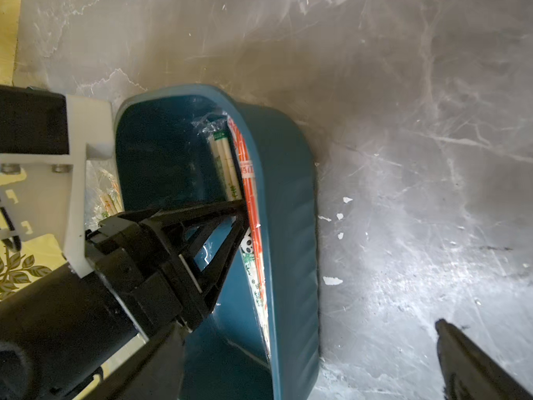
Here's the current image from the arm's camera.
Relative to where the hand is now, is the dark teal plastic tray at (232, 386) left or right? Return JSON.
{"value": "left"}

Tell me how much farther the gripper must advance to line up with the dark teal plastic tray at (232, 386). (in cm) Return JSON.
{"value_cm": 8.2}

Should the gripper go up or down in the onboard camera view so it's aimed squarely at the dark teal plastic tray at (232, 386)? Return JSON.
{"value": "down"}

